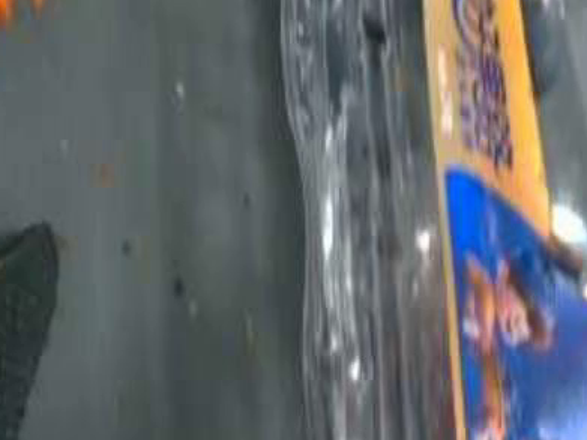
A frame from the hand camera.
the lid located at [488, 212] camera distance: 15 cm
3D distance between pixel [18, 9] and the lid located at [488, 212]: 10 cm
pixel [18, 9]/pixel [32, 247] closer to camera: pixel [32, 247]
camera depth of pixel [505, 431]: 14 cm
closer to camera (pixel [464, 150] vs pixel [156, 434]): pixel [156, 434]
